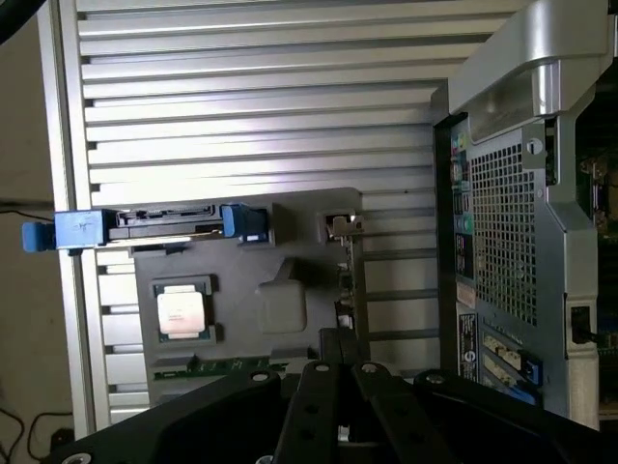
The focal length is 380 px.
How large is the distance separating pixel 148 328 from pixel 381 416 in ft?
1.07

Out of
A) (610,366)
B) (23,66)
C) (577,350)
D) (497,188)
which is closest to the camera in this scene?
(577,350)

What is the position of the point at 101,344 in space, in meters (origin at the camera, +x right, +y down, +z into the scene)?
(-0.204, 0.107, 0.373)

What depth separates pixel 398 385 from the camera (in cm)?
9.9

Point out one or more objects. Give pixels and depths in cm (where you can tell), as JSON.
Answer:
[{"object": "green memory stick", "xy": [223, 365], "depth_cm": 34.8}, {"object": "gpu", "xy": [347, 275], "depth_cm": 29.2}, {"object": "holder", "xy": [281, 233]}]

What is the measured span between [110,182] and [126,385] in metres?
0.20

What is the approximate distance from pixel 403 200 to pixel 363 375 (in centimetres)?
27.8

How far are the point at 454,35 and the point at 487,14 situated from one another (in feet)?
0.11

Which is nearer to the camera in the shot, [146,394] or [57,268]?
[146,394]

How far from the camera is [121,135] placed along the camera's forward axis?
0.36 meters

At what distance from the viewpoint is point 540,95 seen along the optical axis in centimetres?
20.0

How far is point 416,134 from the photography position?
0.36m

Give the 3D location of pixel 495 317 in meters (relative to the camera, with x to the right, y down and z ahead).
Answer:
(0.137, 0.059, 0.275)

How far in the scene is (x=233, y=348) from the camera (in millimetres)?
360

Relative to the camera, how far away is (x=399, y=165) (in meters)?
0.36

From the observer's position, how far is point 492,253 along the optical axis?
0.903 ft

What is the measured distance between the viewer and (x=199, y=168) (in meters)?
0.36

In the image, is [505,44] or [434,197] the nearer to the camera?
[505,44]
